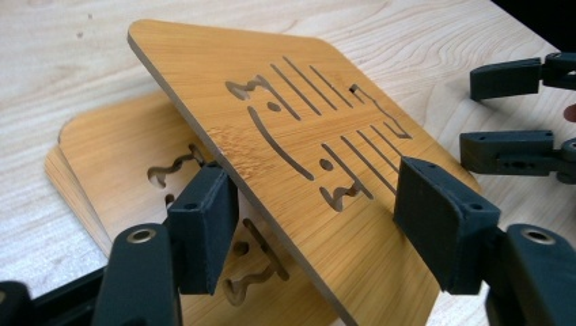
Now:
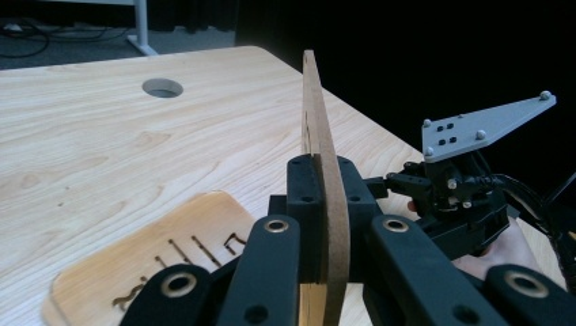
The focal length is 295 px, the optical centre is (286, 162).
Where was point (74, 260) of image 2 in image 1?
[95, 108]
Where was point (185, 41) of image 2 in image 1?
out of view
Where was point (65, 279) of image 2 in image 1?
[81, 128]
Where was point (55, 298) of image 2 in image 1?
[63, 151]
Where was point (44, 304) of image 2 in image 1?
[49, 158]
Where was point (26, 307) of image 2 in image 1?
[27, 158]
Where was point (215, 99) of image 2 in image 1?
out of view
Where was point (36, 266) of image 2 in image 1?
[42, 107]
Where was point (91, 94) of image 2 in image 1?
out of view
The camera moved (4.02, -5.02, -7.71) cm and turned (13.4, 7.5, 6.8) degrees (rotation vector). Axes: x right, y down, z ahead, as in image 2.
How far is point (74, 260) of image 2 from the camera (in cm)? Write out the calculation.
In image 1: (95, 108)
Lens distortion: small
With the camera's turn undone = (95, 108) rotated by (-13.4, -7.5, -6.8) degrees = (35, 203)
Disparity in y = 203 − 260 = -57 px
Pixels from centre = 203 − 162 = 41 px
Depth = (focal length × move down − pixels from centre × move ahead) / disparity = (295 × (-5.02) − 41 × (-7.71)) / (-57) = (-1480.9 − (-316.11)) / (-57) = -1164.79 / (-57) = 20.4 cm
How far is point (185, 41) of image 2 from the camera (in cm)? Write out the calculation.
In image 1: out of view, so can't triangulate
Estimated depth ≈ 182.6 cm
